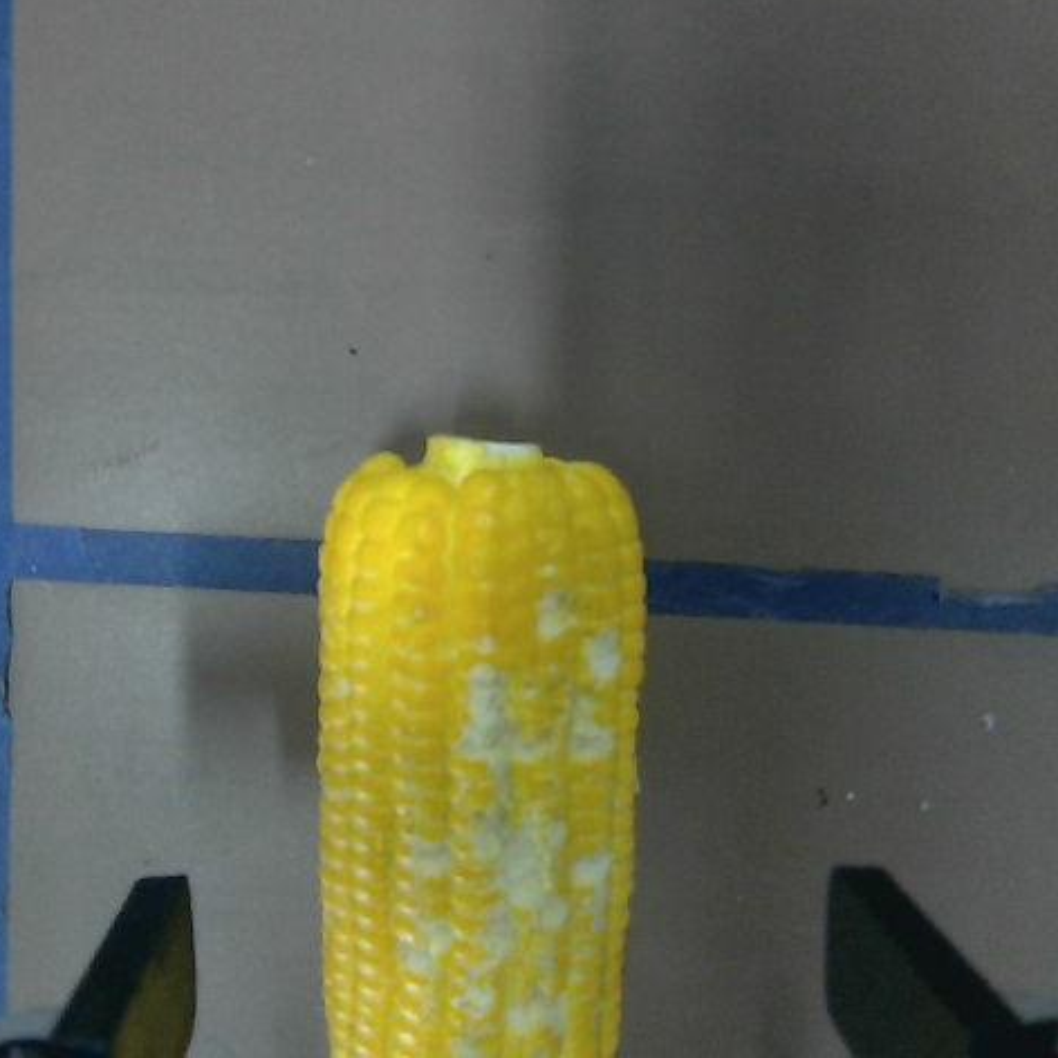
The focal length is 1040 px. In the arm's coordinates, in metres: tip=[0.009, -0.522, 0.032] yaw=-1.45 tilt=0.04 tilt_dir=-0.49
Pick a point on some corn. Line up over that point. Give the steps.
Corn: at (483, 565)
Where the gripper would land: (501, 896)
Error right in the image ≈ -0.003 m
Error up in the image ≈ 0.053 m
Image right, in the arm's axes = (cos(yaw), sin(yaw)) = (cos(-1.45), sin(-1.45)) = (0.121, -0.993)
Image up, in the arm's axes = (-sin(yaw), cos(yaw)) = (0.993, 0.121)
Move = error right × image right + error up × image up = -0.003 × (0.121, -0.993) + 0.053 × (0.993, 0.121) = (0.052, 0.009) m
New position = tip + move = (0.009, -0.522) + (0.052, 0.009) = (0.061, -0.513) m
Length of the move = √(0.052² + 0.009²) = 0.053 m
Lined up already (within 0.02 m)? 0.053 ≥ 0.02, so no
